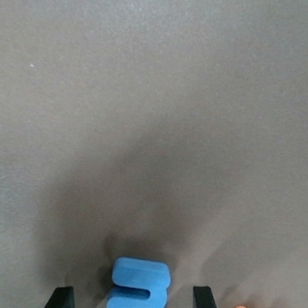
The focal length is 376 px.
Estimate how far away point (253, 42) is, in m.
0.142
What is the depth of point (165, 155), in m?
0.149
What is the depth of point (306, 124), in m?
0.151
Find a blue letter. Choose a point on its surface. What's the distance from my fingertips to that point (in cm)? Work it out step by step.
Where the fingertips would meet: at (132, 304), depth: about 16.4 cm
Blue letter: at (136, 303), depth: about 15.4 cm
Ahead = object depth - fingertip depth = 15.4 - 16.4 = -1.0 cm
Right of the fingertips: about 0.2 cm
Down from the fingertips: about -0.4 cm
Straight-line distance = sqrt(ahead^2 + right^2 + down^2) = sqrt((-1.0)^2 + 0.2^2 + (-0.4)^2) = 1.1 cm
